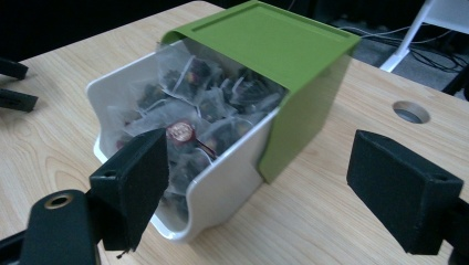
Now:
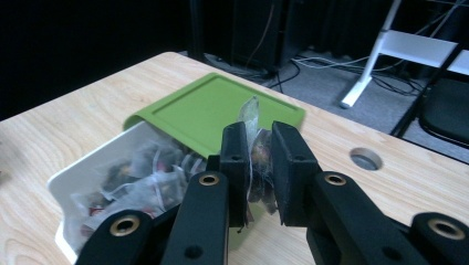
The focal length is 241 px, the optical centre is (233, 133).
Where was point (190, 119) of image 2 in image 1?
[232, 39]
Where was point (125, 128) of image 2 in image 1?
[163, 45]
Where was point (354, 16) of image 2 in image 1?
out of view
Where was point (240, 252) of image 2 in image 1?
[274, 187]
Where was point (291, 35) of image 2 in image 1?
[325, 0]
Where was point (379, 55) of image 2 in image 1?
[422, 25]
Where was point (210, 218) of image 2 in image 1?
on the gripper
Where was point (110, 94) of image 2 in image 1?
[139, 37]
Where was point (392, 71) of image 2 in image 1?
[434, 44]
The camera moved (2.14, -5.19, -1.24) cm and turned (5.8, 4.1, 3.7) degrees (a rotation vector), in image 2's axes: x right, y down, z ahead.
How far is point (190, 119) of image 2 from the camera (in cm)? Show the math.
Match in image 1: (232, 39)
Lens distortion: small
With the camera's turn undone = (232, 39) rotated by (-5.8, -4.1, -3.7) degrees = (210, 67)
Disparity in y = 67 - 119 = -52 px
Pixels from centre = 67 - 133 = -66 px
Depth = (focal length · move down - pixels from centre · move ahead) / disparity = (241 · (-5.19) - (-66) · (-1.24)) / (-52) = (-1250.79 - 81.84) / (-52) = -1332.63 / (-52) = 25.6 cm
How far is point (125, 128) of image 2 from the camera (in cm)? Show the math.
Match in image 1: (163, 45)
Lens distortion: small
With the camera's turn undone = (163, 45) rotated by (-5.8, -4.1, -3.7) degrees = (142, 75)
Disparity in y = 75 - 128 = -53 px
Pixels from centre = 75 - 133 = -58 px
Depth = (focal length · move down - pixels from centre · move ahead) / disparity = (241 · (-5.19) - (-58) · (-1.24)) / (-53) = (-1250.79 - 71.92) / (-53) = -1322.71 / (-53) = 25.0 cm
